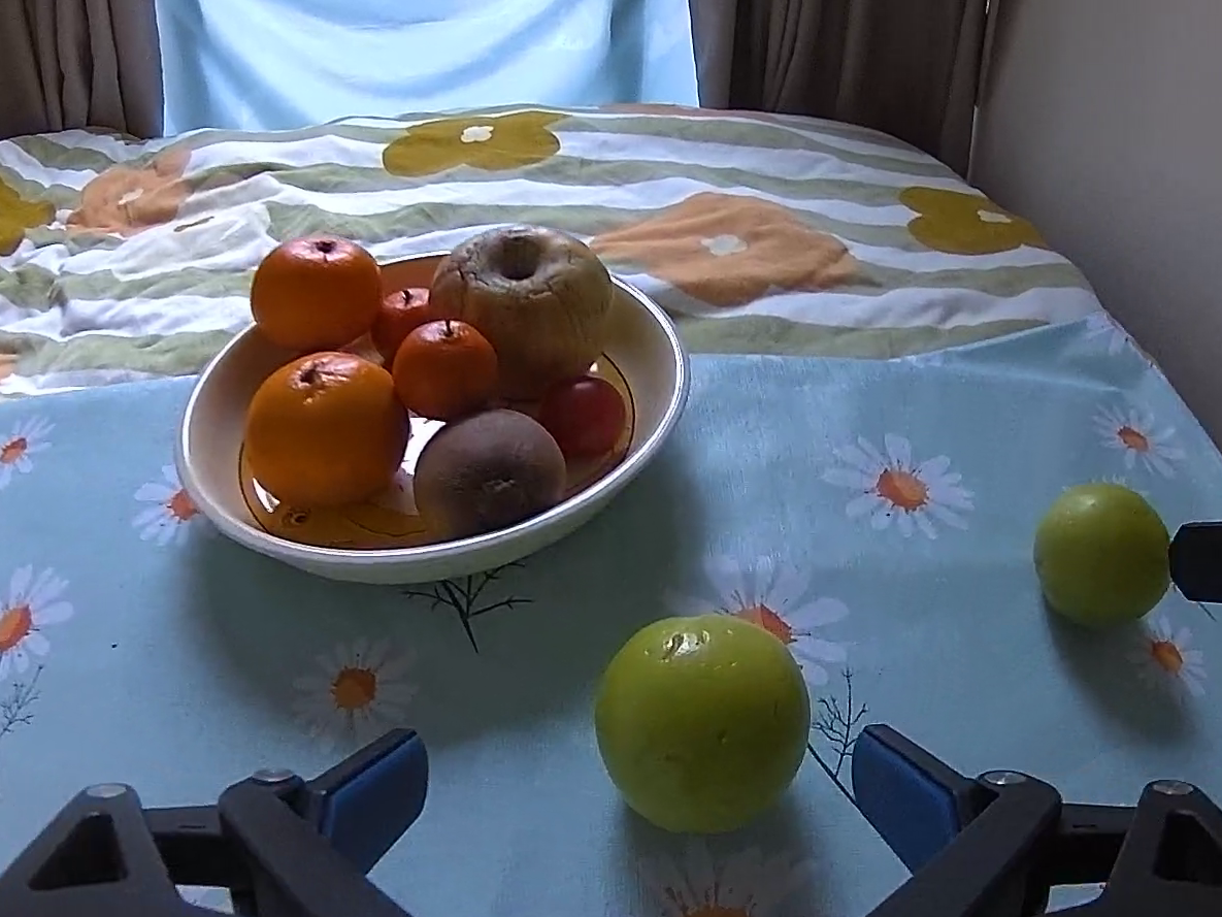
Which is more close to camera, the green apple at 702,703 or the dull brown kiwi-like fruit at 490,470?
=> the green apple
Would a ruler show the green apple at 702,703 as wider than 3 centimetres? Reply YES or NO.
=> YES
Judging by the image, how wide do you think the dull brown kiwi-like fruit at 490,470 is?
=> 4.7 centimetres
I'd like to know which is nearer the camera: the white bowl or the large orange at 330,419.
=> the large orange
